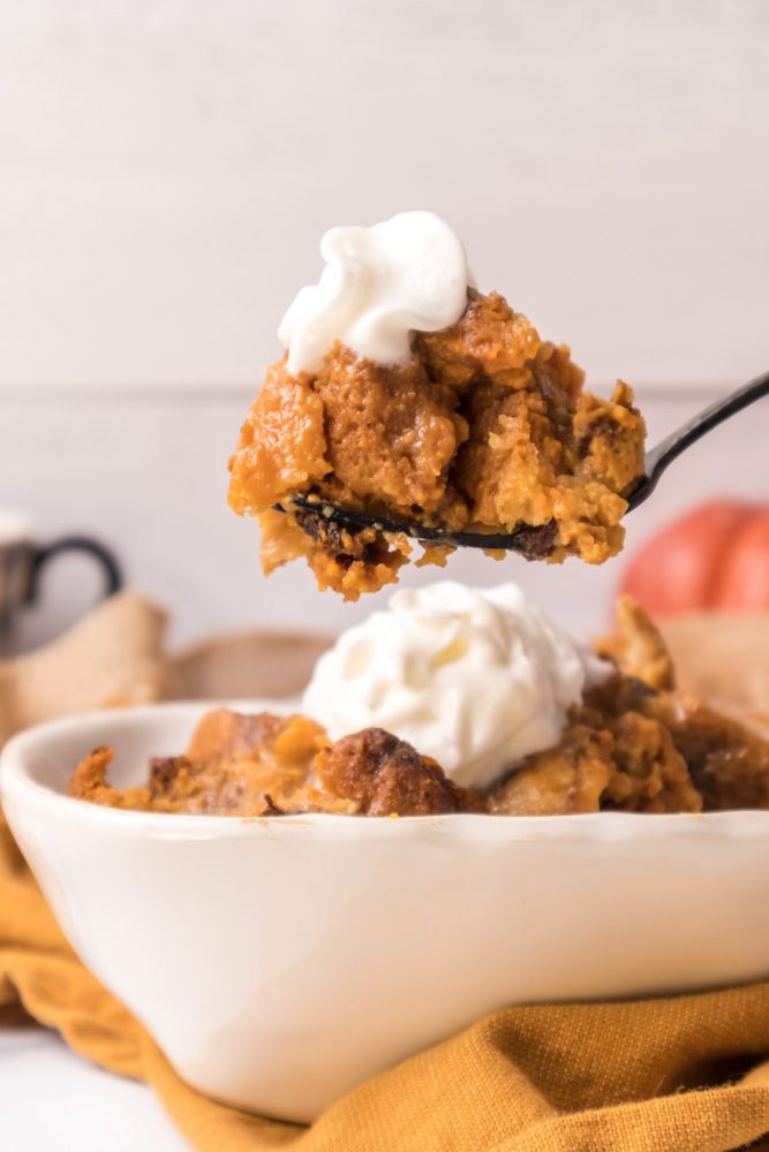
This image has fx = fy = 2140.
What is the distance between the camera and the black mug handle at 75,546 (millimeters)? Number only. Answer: 698
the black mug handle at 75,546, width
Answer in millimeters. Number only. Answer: 28
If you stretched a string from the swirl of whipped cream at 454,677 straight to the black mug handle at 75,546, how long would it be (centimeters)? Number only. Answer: 32.9
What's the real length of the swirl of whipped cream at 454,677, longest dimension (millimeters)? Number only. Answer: 54
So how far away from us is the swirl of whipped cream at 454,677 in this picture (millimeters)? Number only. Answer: 390
